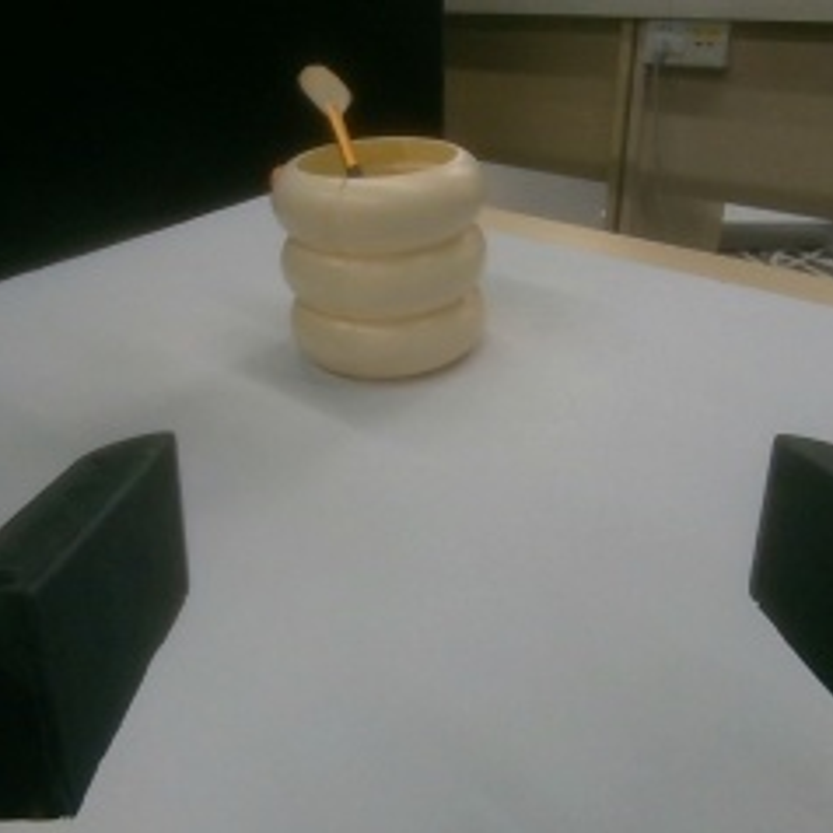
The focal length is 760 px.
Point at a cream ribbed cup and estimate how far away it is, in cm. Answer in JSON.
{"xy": [379, 257], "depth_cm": 34.1}
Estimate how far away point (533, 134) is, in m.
1.526
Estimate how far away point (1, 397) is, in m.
0.381
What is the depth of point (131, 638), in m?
0.086
